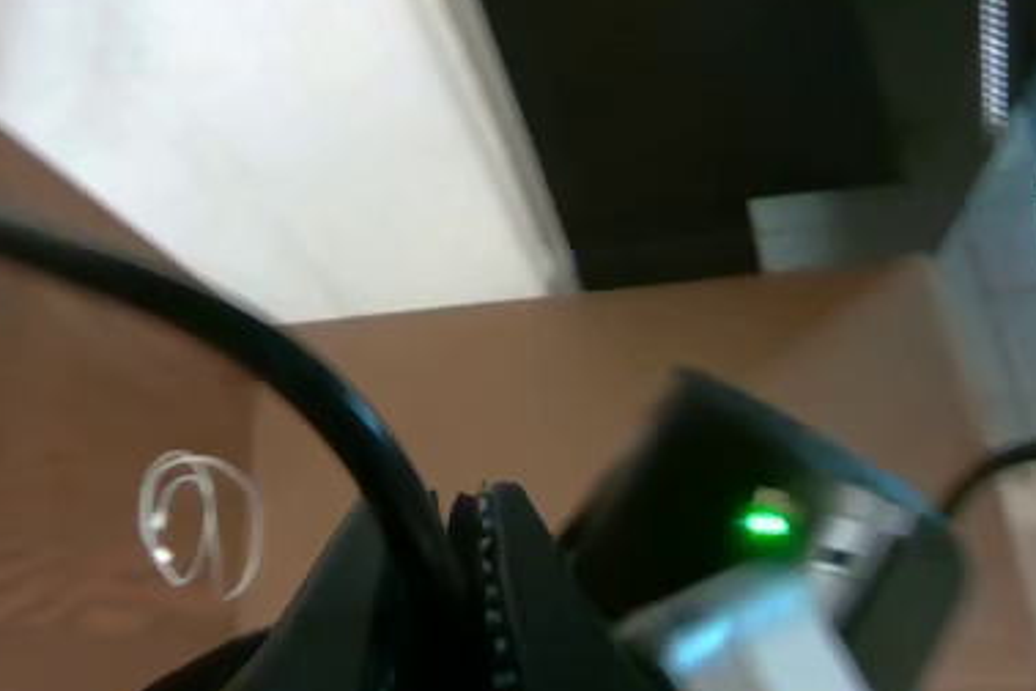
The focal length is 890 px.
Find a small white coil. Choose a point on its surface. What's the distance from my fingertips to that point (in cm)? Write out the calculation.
Where the fingertips would meet: pixel (435, 533), depth ≈ 9.5 cm
Small white coil: pixel (198, 464), depth ≈ 92.0 cm
Forward = object depth − fingertip depth = 92.0 − 9.5 = 82.5 cm
Right of the fingertips ≈ -25.4 cm
Down from the fingertips ≈ 22.2 cm
Straight-line distance = √(forward² + right² + down²) = √(82.5² + (-25.4)² + 22.2²) = 89.1 cm
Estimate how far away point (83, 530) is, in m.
0.732
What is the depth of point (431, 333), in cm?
105.0
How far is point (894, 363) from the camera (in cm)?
89.6
